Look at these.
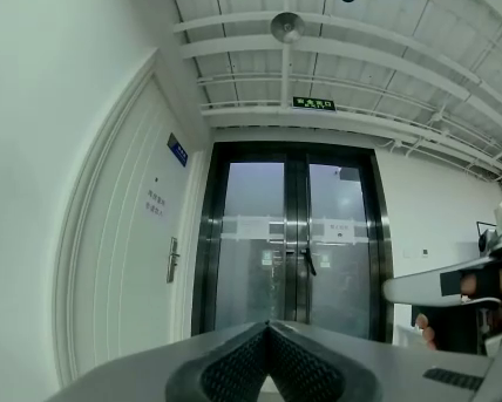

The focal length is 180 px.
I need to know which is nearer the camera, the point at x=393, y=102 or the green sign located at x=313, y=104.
the green sign located at x=313, y=104

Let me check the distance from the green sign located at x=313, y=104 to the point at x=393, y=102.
~1.05 m

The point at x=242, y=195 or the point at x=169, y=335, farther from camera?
the point at x=242, y=195

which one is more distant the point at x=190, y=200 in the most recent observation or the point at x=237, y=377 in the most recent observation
the point at x=190, y=200 in the most recent observation

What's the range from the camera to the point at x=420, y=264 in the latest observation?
~1.26 m

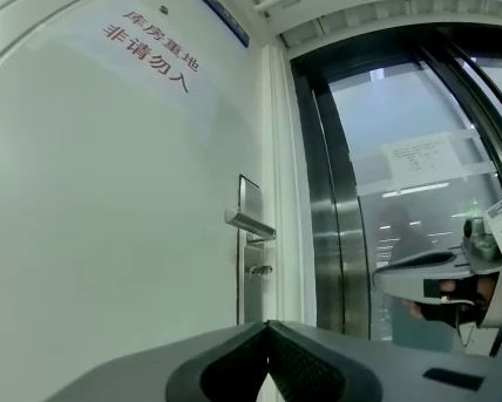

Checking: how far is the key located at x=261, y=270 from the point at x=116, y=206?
~0.25 m

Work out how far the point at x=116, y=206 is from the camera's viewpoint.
~0.17 m

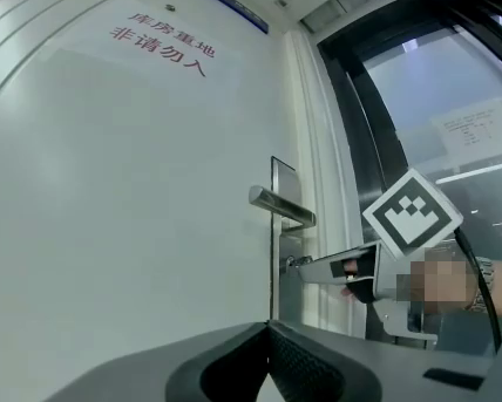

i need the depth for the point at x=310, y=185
~0.36 m

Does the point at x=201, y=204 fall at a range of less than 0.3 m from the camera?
yep

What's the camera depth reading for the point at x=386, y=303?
~0.13 m

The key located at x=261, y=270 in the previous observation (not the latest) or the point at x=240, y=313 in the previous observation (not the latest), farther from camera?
the key located at x=261, y=270 in the previous observation (not the latest)

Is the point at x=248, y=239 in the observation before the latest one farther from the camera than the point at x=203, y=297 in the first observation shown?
nope

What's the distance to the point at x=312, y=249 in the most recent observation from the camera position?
~0.30 m

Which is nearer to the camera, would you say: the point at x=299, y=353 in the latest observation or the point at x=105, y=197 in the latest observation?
the point at x=299, y=353 in the latest observation

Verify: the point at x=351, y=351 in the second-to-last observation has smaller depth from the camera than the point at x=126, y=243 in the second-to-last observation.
yep

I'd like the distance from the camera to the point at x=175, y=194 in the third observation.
~0.20 m

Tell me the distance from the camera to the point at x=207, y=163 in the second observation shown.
~0.31 m

